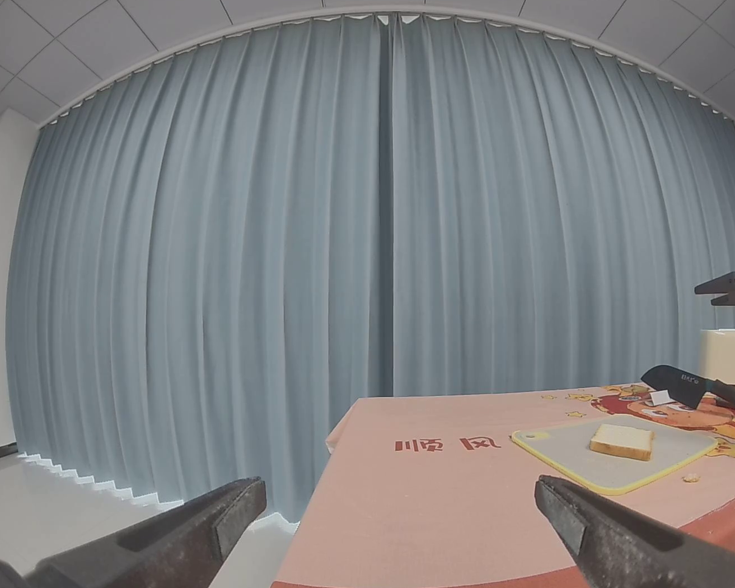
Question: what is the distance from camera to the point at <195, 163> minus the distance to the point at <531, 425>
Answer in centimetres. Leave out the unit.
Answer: 98

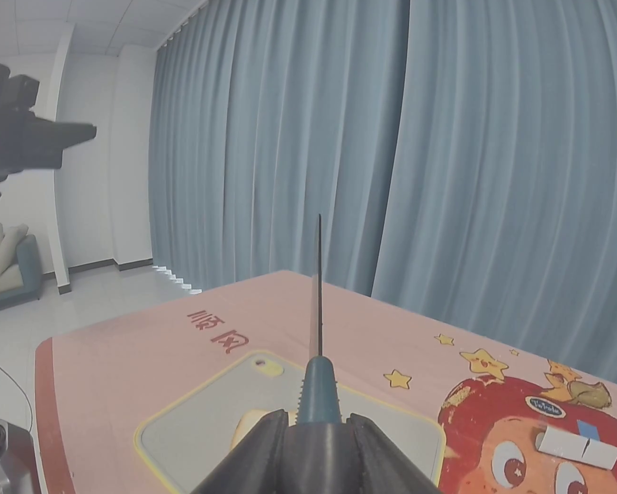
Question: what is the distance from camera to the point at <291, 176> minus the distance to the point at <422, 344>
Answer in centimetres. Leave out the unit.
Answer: 100

